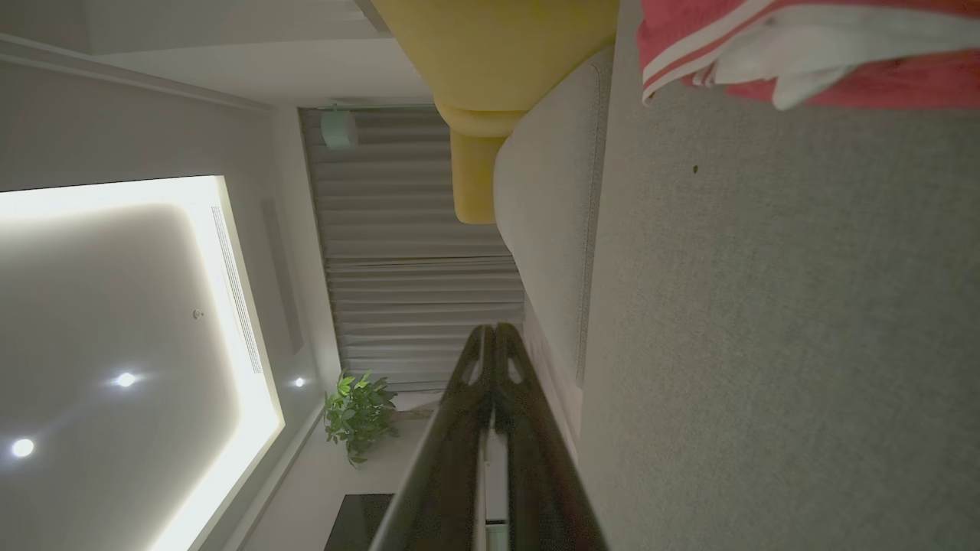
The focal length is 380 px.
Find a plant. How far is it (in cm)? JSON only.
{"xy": [358, 410], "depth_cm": 336.6}
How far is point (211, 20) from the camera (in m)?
1.489
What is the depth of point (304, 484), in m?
3.104
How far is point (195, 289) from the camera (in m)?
2.609
